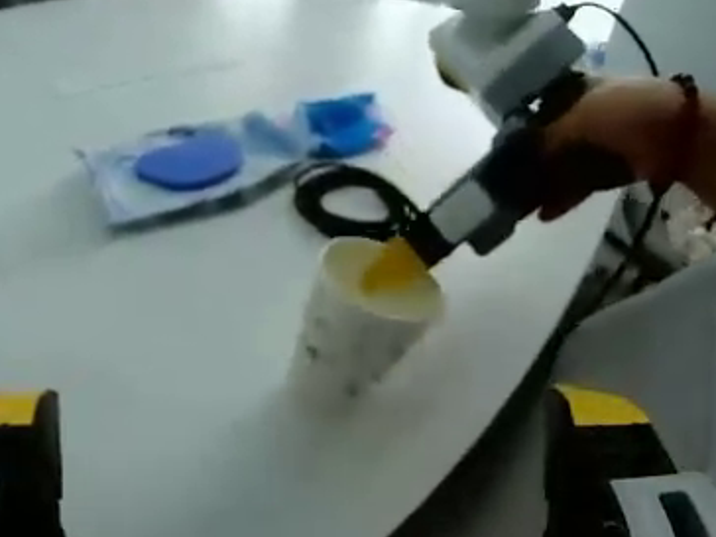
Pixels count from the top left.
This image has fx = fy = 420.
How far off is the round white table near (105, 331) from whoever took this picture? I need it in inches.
9.1 inches
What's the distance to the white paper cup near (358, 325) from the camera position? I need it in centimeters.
20.2 centimeters
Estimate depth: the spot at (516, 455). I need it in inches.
10.2 inches
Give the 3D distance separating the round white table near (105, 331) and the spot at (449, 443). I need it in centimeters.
23.4 centimeters
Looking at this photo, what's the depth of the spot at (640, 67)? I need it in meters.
1.647 meters
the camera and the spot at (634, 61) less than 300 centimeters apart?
Yes
